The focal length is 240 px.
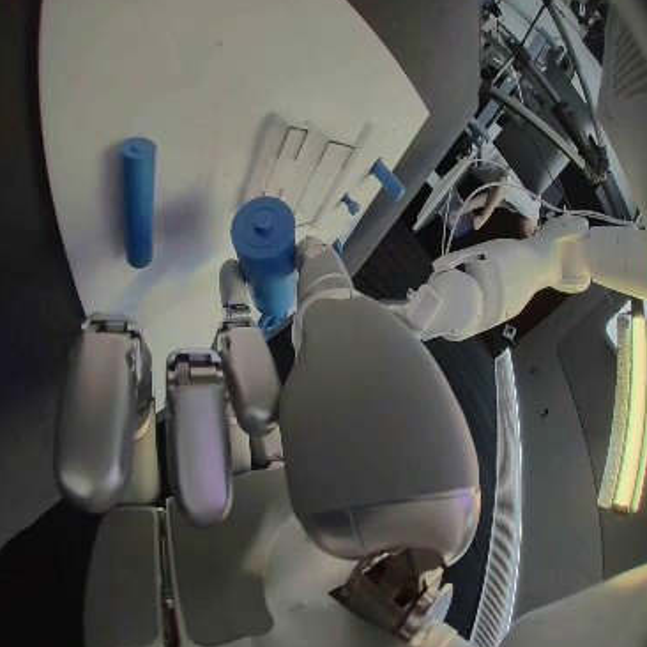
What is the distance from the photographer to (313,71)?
0.11 metres

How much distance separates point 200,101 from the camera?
0.247 feet

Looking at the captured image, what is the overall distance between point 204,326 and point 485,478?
7.086 feet

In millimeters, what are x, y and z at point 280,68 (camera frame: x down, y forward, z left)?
(-102, 91, 17)

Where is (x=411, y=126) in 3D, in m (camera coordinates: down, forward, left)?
(-0.203, 0.264, -0.120)

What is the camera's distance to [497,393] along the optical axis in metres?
2.35

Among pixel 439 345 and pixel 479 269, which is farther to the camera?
pixel 439 345

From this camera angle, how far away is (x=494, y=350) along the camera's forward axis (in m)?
2.68

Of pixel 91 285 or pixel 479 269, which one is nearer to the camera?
pixel 91 285

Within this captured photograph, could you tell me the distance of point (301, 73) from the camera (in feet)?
0.34

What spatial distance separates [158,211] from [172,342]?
126 millimetres

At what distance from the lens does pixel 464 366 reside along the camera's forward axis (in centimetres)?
201.8

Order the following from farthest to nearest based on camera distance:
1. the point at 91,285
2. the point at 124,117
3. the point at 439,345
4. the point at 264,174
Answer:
the point at 439,345, the point at 264,174, the point at 91,285, the point at 124,117

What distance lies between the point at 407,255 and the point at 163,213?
227.0 centimetres

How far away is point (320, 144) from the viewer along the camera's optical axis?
138mm

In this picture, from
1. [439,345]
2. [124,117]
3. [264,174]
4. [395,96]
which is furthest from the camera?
[439,345]

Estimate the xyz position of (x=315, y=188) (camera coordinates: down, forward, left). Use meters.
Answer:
(-0.083, 0.172, 0.004)

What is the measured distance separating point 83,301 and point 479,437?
231.0cm

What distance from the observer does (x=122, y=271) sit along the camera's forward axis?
0.324 feet

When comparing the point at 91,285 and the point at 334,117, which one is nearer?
the point at 91,285

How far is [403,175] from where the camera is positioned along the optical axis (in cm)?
41.1

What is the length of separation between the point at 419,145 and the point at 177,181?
0.40m

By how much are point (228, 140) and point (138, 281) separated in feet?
0.28
